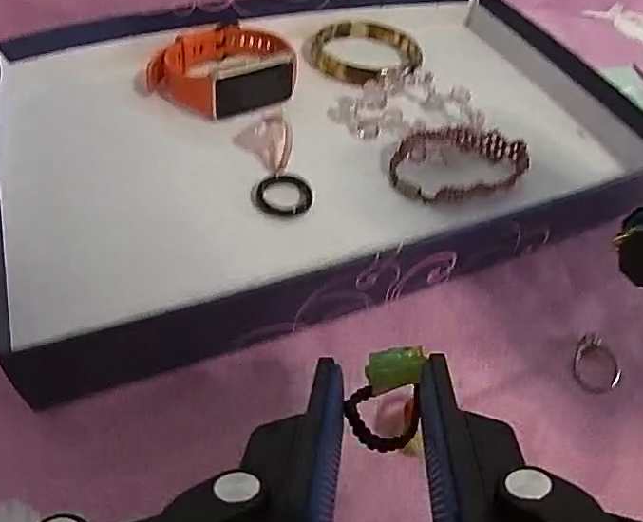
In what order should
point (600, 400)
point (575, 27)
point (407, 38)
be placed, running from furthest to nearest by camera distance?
1. point (575, 27)
2. point (407, 38)
3. point (600, 400)

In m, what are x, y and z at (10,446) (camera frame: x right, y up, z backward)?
(-0.094, -0.056, -0.151)

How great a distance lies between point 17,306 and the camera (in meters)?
0.181

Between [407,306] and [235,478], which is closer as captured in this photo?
[235,478]

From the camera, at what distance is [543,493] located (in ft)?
0.243

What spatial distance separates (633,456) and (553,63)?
0.231m

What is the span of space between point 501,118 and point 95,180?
7.93 inches

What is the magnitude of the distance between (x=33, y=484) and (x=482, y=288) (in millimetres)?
167

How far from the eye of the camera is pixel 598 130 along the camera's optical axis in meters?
0.288

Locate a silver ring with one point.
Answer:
(595, 367)

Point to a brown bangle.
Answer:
(364, 51)

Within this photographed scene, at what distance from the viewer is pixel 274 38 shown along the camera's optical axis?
11.17 inches

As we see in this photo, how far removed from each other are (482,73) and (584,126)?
68 mm

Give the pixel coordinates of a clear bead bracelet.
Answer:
[400, 102]

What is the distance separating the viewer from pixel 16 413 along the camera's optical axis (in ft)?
0.520

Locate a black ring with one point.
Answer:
(282, 195)

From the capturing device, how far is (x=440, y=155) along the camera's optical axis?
0.254m

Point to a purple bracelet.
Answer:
(457, 164)

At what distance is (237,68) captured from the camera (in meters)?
0.247

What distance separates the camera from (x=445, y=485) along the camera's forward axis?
0.083m

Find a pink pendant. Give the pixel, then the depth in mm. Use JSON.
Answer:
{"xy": [267, 139], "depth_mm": 250}

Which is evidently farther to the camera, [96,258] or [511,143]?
[511,143]

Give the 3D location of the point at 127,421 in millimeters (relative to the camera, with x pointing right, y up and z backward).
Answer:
(-58, -48, -163)
